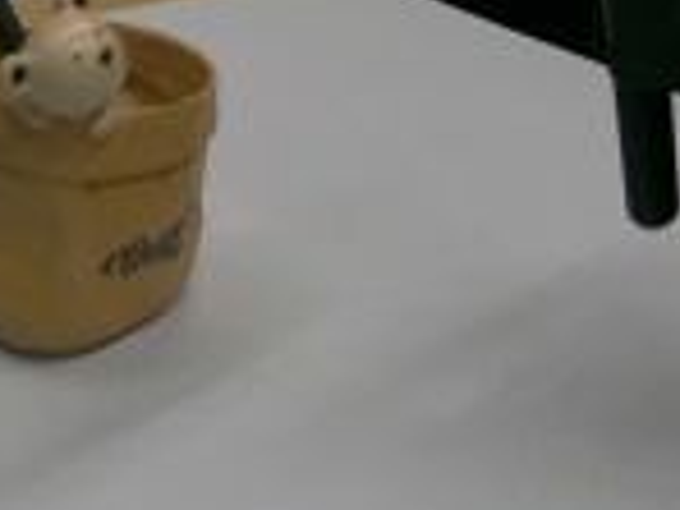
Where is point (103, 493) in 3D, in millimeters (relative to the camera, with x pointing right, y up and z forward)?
(-61, -61, 250)

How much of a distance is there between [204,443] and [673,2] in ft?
0.52

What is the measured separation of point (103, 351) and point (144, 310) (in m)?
0.02

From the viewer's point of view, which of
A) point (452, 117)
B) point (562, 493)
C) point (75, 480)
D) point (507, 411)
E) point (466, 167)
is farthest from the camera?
point (452, 117)

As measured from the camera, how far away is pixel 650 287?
1.297 ft

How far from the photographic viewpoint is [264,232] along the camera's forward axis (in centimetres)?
37.4

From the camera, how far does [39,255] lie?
268 millimetres

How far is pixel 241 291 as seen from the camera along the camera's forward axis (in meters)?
0.34

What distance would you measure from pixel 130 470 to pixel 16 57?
110 mm

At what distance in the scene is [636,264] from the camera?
407 mm

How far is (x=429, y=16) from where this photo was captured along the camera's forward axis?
631 millimetres

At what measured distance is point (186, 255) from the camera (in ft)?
1.02

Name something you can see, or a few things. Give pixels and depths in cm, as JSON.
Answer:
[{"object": "pot", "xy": [75, 213], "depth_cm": 26.4}]

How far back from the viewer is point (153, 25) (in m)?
0.54

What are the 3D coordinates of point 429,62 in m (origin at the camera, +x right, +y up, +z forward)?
(0.047, 0.106, 0.561)

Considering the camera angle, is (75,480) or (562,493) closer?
(75,480)

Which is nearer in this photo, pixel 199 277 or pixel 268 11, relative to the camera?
pixel 199 277

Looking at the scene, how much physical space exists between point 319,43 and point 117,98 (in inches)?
12.40
